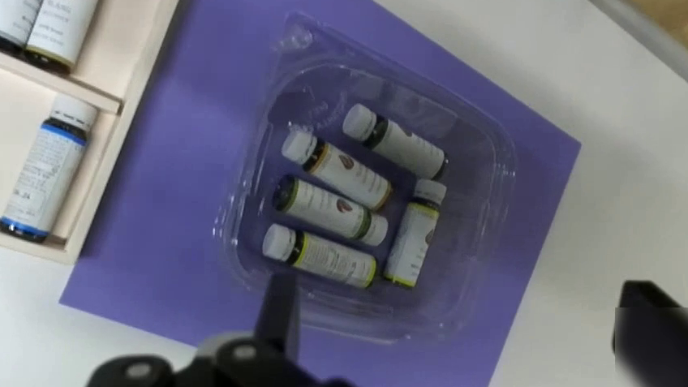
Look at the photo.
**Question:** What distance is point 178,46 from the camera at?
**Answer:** 14.4in

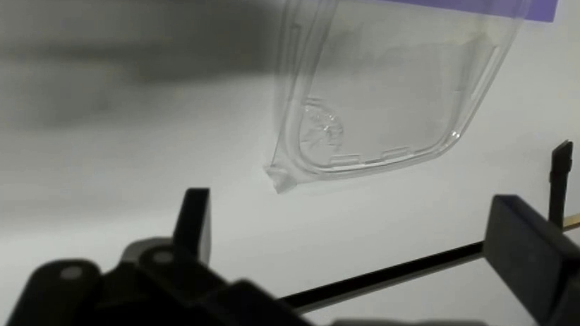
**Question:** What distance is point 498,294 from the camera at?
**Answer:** 21.5in

